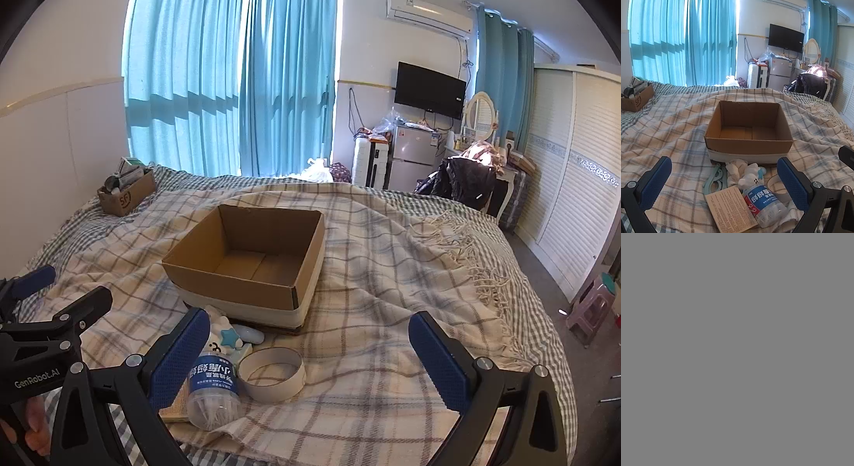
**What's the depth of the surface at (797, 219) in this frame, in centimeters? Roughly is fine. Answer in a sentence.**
That's 16 cm.

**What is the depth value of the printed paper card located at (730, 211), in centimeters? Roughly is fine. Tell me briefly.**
Around 20 cm.

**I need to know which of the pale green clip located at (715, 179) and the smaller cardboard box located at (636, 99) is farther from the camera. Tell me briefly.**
the smaller cardboard box

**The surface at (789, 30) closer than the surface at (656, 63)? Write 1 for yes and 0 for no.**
0

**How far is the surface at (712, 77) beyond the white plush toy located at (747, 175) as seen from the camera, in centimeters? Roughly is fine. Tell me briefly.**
Approximately 219 cm.

